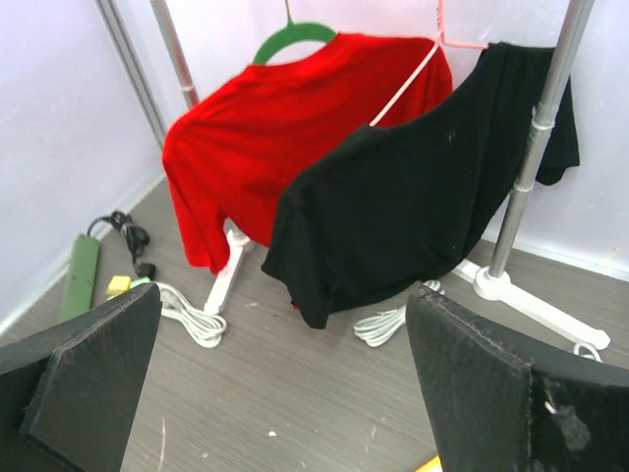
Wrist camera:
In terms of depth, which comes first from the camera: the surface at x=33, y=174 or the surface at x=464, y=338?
surface at x=464, y=338

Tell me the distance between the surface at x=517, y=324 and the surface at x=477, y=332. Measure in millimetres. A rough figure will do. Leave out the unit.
710

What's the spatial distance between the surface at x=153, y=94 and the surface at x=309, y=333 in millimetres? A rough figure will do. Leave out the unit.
740

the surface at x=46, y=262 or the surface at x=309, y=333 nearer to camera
surface at x=309, y=333

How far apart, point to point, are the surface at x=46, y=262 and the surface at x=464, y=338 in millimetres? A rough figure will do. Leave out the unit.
1085

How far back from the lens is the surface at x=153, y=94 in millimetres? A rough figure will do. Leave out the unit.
1067

